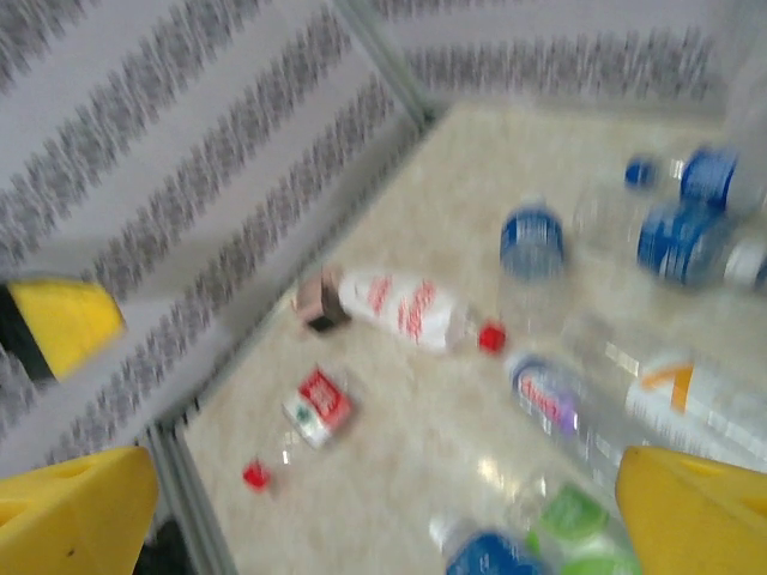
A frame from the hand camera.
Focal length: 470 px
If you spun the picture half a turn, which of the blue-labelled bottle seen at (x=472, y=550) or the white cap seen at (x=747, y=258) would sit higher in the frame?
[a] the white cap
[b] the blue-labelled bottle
[b] the blue-labelled bottle
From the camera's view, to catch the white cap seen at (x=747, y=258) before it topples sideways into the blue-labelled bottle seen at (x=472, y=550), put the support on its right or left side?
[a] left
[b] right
[a] left
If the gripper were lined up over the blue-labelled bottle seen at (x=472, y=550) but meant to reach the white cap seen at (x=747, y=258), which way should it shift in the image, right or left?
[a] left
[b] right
[b] right
